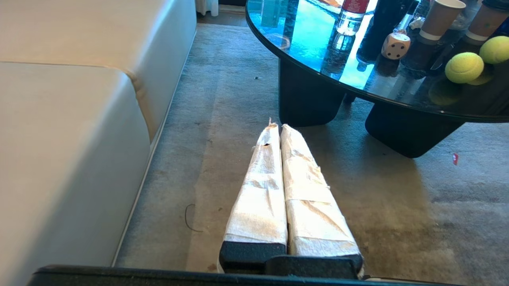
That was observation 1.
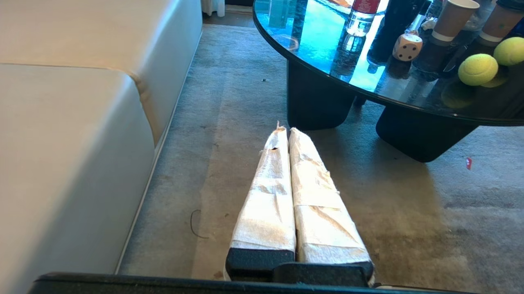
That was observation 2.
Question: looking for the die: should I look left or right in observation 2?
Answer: right

